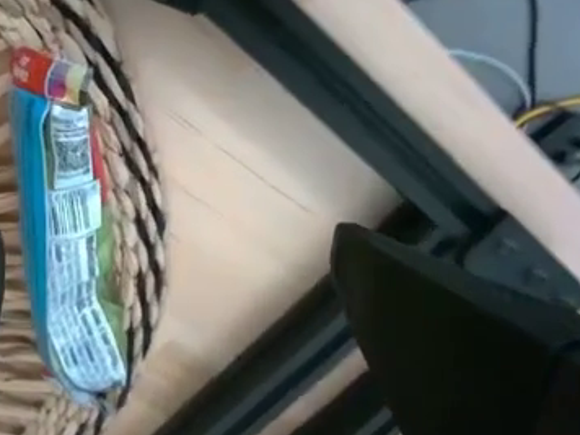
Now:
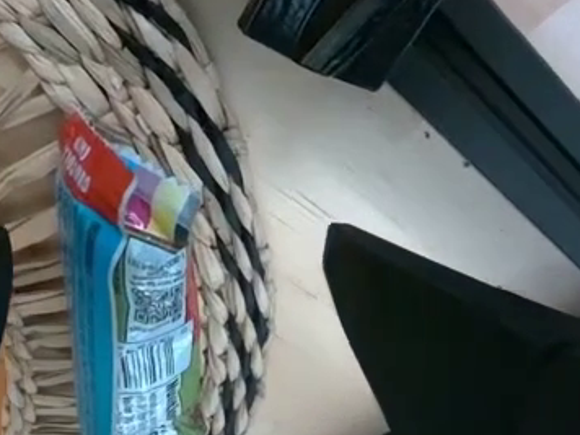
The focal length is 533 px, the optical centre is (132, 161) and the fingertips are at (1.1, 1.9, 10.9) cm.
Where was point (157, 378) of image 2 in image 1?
[78, 229]
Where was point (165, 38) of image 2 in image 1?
out of view
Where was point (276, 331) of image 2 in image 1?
[171, 226]
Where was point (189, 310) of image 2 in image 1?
[96, 169]
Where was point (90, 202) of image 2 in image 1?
[27, 87]
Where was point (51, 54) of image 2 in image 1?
[6, 10]
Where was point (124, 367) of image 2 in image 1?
[54, 213]
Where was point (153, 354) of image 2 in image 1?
[74, 204]
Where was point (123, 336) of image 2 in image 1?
[51, 184]
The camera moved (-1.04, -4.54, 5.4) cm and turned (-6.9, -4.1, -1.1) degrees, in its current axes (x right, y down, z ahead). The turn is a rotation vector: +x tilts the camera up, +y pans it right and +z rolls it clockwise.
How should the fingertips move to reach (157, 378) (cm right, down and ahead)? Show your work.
In image 1: (78, 229)
Lens distortion: small
Without the rotation = (78, 229) rotated by (6.9, 4.1, 1.1) degrees = (116, 164)
Parallax in y = 164 − 378 = -214 px
Pixels from centre = 164 − 161 = 3 px
Depth = (focal length × move down − pixels from centre × move ahead) ÷ parallax = (533 × (-4.54) − 3 × 5.4) ÷ (-214) = (-2419.82 − 16.2) ÷ (-214) = -2436.02 ÷ (-214) = 11.4 cm
Right of the camera = (x − centre x) × depth ÷ focal length = (157 − 132) × 11.4 ÷ 533 = 0.5 cm
Down from the camera = (y − centre y) × depth ÷ focal length = (378 − 161) × 11.4 ÷ 533 = 4.6 cm
Offset = (right, down, depth) − fingertips = (0.5, 4.6, 11.4) − (1.1, 1.9, 10.9) = (-0.6, 2.7, 0.5) cm
Would closing now pinch that exact spot? no
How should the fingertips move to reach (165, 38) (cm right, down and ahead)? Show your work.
In image 1: out of view, so can't triangulate
Depth ≈ 10.2 cm
Right of the camera = (x − centre x) × depth ÷ focal length = (165 − 132) × 10.2 ÷ 533 = 0.6 cm
Down from the camera = (y − centre y) × depth ÷ focal length = (38 − 161) × 10.2 ÷ 533 = -2.4 cm
Offset = (right, down, depth) − fingertips = (0.6, -2.4, 10.2) − (1.1, 1.9, 10.9) = (-0.5, -4.3, -0.7) cm
Would closing now pinch that exact spot? no
